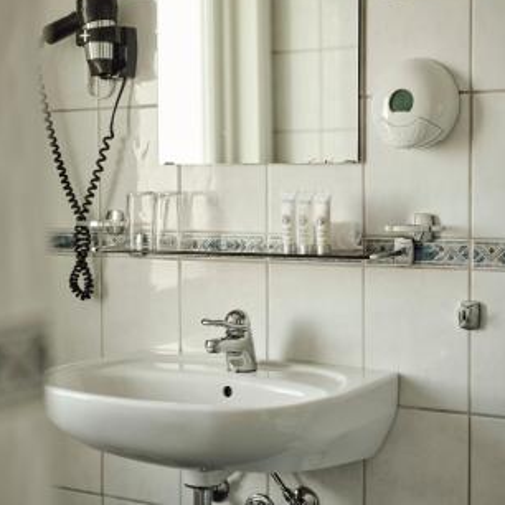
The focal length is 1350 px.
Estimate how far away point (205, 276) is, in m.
2.387
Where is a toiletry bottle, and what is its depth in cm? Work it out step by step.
Pixel: (322, 223)
Edge pixels: (322, 192), (324, 254)
Span in the image = √((324 − 322)² + (254 − 192)²) = 62 px
Actual span ≈ 10.2 cm
Depth = focal length × actual span / span in the image = 1350 × 10.2 / 62 = 222.1 cm
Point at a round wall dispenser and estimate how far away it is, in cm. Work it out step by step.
Pixel: (416, 104)
Edge pixels: (391, 146), (441, 65)
Span in the image = √((441 − 391)² + (146 − 65)²) = 95 px
Actual span ≈ 14.9 cm
Depth = focal length × actual span / span in the image = 1350 × 14.9 / 95 = 211.7 cm
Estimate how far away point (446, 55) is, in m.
2.154
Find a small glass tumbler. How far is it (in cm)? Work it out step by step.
Pixel: (142, 220)
Edge pixels: (141, 250), (142, 192)
Span in the image = √((142 − 141)² + (250 − 192)²) = 58 px
Actual span ≈ 10.4 cm
Depth = focal length × actual span / span in the image = 1350 × 10.4 / 58 = 242.1 cm
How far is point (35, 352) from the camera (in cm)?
96.7
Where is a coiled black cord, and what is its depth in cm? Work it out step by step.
Pixel: (80, 207)
Edge pixels: (40, 75), (83, 299)
Span in the image = √((83 − 40)² + (299 − 75)²) = 228 px
Actual span ≈ 42.5 cm
Depth = focal length × actual span / span in the image = 1350 × 42.5 / 228 = 251.6 cm
